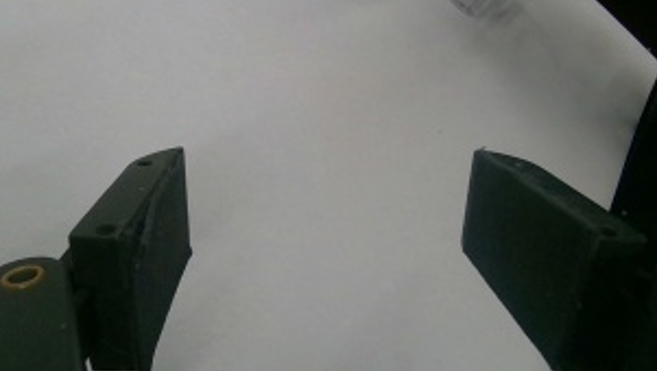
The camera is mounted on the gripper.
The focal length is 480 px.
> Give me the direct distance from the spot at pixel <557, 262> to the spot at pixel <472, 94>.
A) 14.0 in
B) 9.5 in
B)
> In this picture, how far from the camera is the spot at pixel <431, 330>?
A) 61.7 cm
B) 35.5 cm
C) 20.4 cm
C)
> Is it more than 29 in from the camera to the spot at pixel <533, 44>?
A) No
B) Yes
A)
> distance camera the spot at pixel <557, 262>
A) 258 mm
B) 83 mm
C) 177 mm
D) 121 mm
B)
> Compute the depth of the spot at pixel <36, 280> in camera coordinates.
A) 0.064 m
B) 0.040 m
A)
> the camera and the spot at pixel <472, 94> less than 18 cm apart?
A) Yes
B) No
B)
